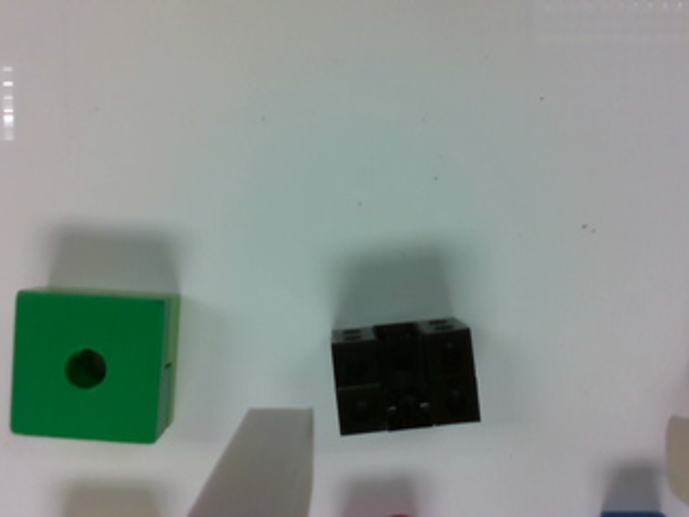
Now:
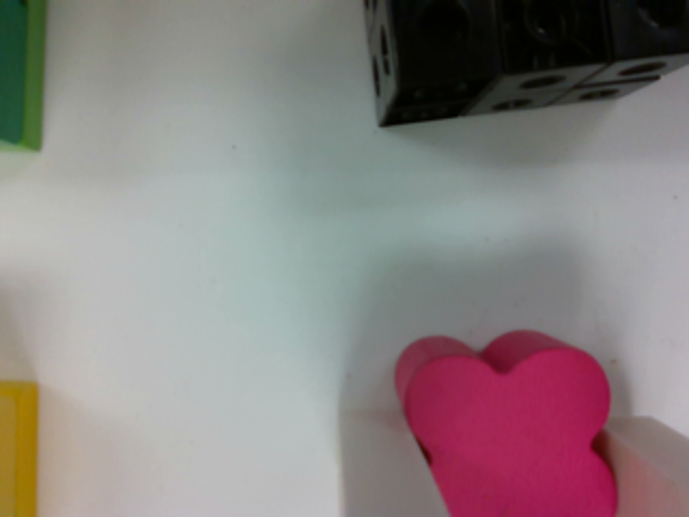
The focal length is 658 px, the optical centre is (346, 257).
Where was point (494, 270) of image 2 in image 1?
[396, 484]
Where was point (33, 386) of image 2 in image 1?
out of view
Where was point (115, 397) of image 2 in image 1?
out of view
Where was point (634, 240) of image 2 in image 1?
[467, 471]
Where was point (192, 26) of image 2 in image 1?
[248, 362]
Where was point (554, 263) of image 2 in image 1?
[426, 482]
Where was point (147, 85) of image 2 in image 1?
[225, 391]
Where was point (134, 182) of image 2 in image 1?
[217, 438]
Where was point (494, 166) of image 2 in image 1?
[397, 432]
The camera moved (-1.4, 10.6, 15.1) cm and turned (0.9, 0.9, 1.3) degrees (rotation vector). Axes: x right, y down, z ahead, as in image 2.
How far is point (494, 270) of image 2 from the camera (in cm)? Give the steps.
Same point in image 1: (396, 484)
Lens distortion: small
With the camera's turn undone = (396, 484) rotated by (-0.9, -0.9, -1.3) degrees = (391, 494)
Disparity in y = 494 - 270 = 224 px
Pixels from centre = 494 - 257 = 237 px
Depth = (focal length · move down - pixels from centre · move ahead) / disparity = (658 · 10.6 - 237 · 15.1) / 224 = (6974.8 - 3578.7) / 224 = 3396.1 / 224 = 15.2 cm
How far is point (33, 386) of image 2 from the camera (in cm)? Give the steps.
Same point in image 1: out of view, so can't triangulate
Estimated depth ≈ 15.0 cm
